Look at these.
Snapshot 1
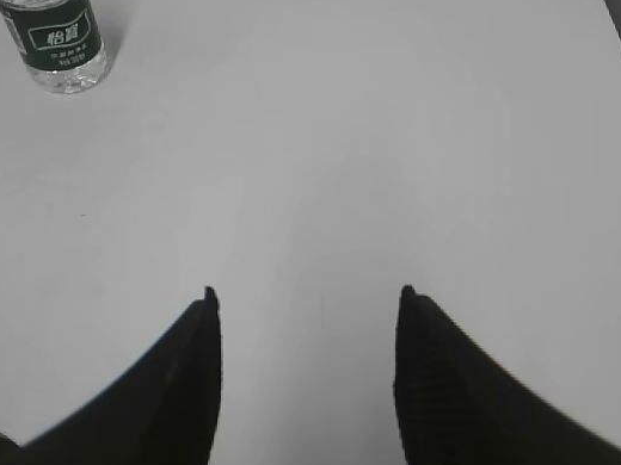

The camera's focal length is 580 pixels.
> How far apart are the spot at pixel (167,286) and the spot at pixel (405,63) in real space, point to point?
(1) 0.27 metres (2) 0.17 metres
1
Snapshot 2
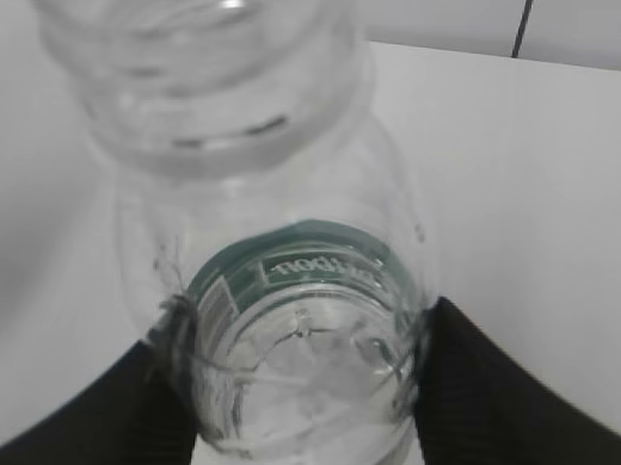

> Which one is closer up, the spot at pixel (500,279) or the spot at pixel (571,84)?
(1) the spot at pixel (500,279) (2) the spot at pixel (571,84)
1
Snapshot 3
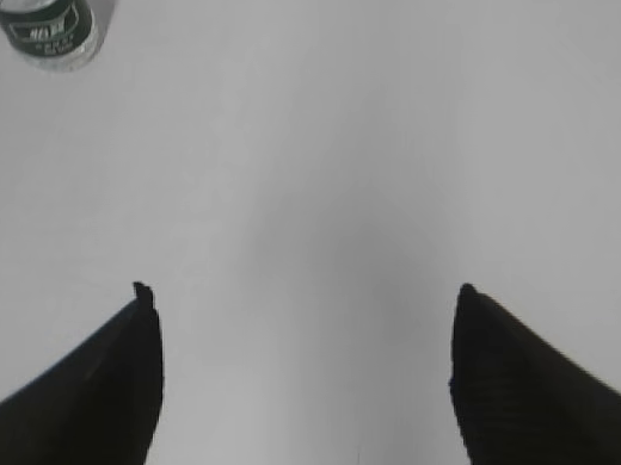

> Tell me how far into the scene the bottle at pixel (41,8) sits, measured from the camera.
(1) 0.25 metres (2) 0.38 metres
2
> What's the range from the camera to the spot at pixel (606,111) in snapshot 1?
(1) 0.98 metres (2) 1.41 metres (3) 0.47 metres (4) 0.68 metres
3
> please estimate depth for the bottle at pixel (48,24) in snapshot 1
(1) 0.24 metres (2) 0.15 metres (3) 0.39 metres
3
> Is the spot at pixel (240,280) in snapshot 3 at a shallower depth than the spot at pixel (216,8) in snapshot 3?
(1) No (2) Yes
2
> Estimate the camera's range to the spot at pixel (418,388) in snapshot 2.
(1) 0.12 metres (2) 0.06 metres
1
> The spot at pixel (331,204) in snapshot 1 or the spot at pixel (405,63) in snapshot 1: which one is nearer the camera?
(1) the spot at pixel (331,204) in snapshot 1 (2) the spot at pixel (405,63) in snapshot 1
1
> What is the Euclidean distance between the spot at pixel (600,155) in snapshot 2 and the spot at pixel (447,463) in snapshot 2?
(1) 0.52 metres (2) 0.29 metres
2
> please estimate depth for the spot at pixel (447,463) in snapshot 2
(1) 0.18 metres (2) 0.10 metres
2
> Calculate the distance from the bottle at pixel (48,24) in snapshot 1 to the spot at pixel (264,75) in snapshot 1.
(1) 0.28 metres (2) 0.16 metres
2
